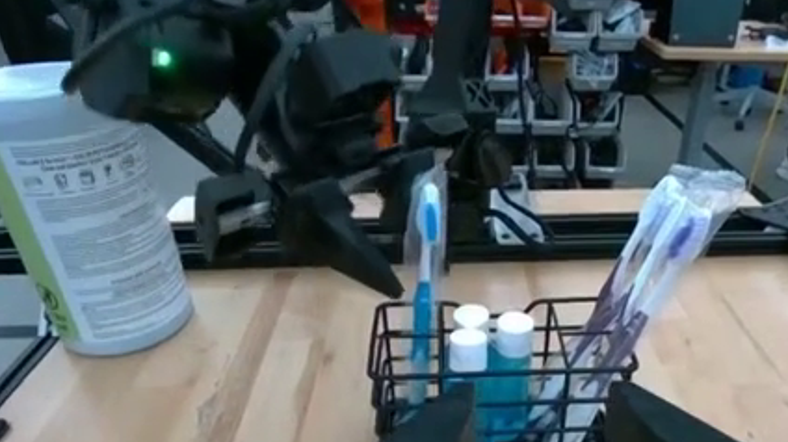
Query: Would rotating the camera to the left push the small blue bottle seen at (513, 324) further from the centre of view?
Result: yes
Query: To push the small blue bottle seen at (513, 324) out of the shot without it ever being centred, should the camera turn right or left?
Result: left
